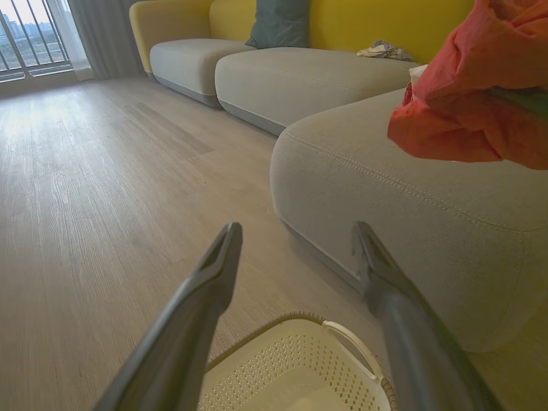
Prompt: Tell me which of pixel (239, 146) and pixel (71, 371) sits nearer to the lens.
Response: pixel (71, 371)

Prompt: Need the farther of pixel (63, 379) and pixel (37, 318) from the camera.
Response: pixel (37, 318)

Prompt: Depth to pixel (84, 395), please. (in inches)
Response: 21.3 inches

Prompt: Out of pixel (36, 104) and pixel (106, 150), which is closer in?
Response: pixel (106, 150)

